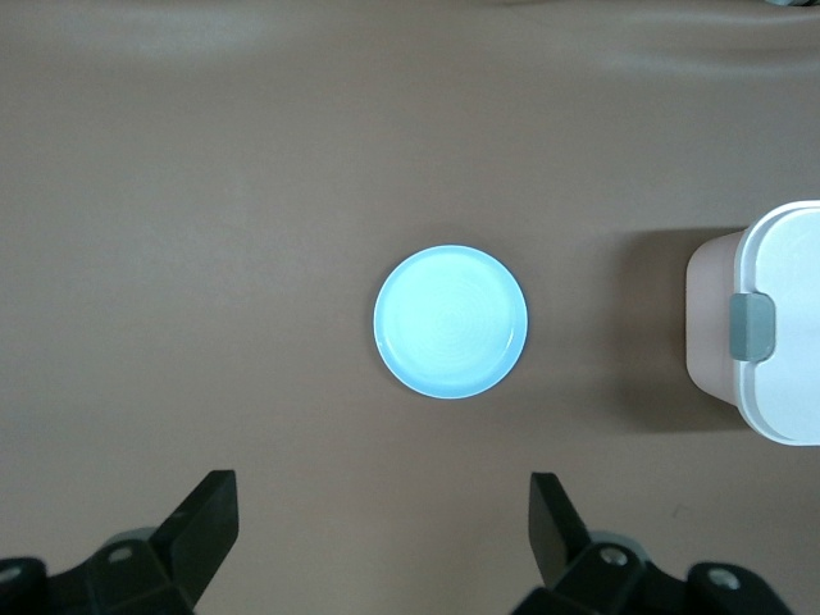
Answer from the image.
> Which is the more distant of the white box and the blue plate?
the blue plate
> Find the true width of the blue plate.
approx. 189 mm
